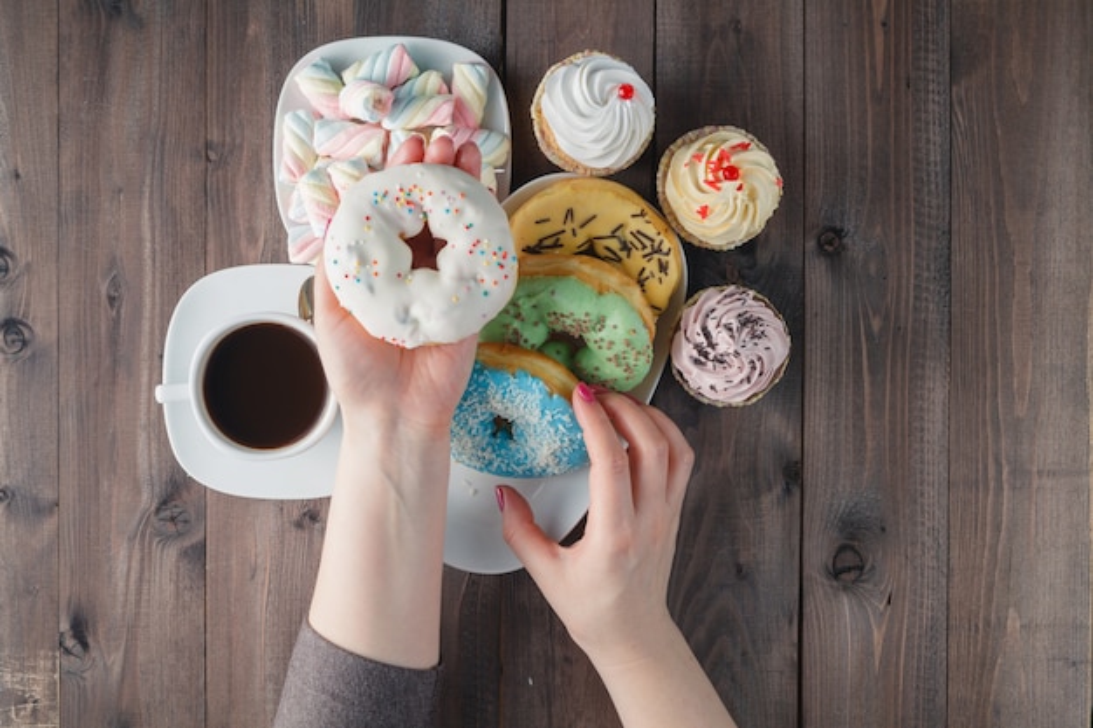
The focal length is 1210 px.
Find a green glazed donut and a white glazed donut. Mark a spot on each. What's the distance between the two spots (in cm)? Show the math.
Green glazed donut: at (580, 318), depth ≈ 63.3 cm
White glazed donut: at (405, 238), depth ≈ 61.4 cm
Gap in the image plane ≈ 9.8 cm
Depth gap = 63.3 − 61.4 = 1.9 cm
Straight-line distance = √(gap in the image plane² + depth gap²) = √(9.8² + 1.9²) = 10.0 cm
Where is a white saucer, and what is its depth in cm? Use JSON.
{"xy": [180, 414], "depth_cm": 67.2}
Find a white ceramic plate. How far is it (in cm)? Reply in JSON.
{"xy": [542, 494], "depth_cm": 67.6}
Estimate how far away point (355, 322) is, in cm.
61.0
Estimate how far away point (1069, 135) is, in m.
0.72
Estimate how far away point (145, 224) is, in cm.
71.0
